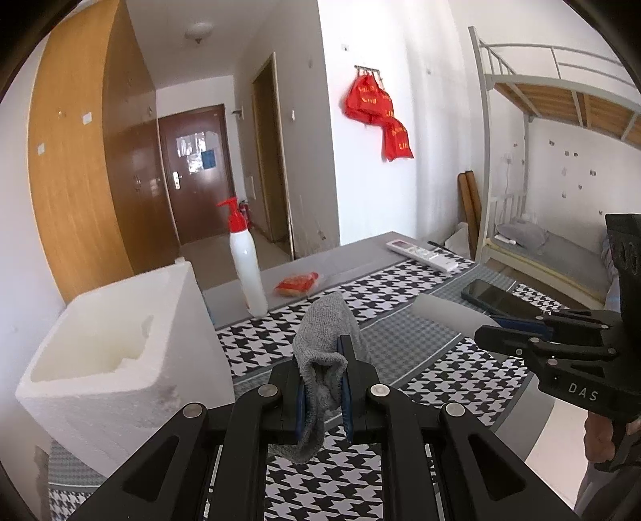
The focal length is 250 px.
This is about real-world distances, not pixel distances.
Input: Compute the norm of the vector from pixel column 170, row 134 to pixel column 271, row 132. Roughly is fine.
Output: ~1.7 m
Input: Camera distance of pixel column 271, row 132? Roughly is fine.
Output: ~2.3 m
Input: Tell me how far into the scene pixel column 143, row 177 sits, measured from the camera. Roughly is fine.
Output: ~1.6 m
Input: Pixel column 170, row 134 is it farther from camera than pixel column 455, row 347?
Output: Yes
